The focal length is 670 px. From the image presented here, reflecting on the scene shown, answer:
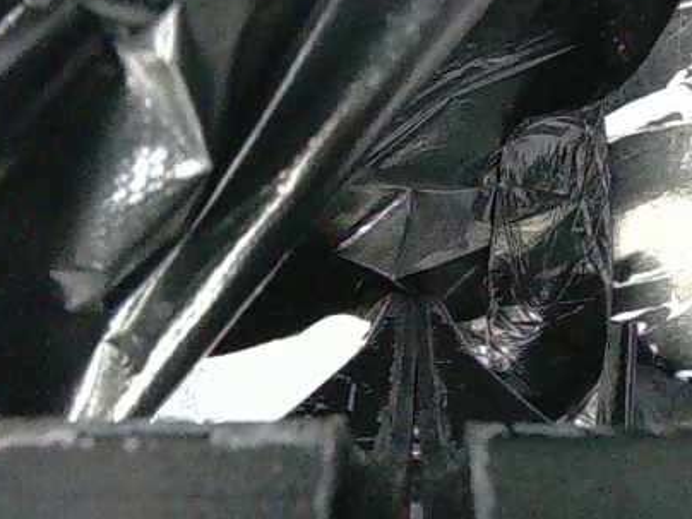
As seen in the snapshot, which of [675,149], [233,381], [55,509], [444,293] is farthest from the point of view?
[233,381]

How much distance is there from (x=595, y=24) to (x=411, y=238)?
0.188 feet

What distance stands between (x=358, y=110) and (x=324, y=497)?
100 millimetres

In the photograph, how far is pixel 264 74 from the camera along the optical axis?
0.435 ft

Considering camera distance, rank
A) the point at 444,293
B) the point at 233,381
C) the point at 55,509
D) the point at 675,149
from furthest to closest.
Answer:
the point at 233,381 → the point at 444,293 → the point at 675,149 → the point at 55,509

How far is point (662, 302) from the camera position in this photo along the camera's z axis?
0.145 metres

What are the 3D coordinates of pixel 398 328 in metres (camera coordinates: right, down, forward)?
(0.009, 0.012, 0.120)

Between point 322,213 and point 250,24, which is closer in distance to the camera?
point 250,24

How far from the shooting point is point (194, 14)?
126mm

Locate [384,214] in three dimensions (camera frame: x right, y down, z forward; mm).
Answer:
(9, -10, 145)

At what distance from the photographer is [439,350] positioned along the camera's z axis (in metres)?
0.107

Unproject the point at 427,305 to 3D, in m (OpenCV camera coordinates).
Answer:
(0.016, 0.009, 0.134)

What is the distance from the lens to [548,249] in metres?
0.135

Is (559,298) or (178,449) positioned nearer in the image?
(178,449)

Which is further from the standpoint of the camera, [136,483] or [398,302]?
[398,302]

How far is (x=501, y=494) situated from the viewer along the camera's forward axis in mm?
32

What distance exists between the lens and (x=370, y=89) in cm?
12.3

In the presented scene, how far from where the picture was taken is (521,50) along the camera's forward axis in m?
0.123

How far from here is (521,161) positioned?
13.0 centimetres

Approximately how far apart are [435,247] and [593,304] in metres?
0.036

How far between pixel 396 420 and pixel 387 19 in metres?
0.071

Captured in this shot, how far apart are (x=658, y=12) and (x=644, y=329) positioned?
0.074 meters

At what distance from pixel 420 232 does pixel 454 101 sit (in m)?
0.029
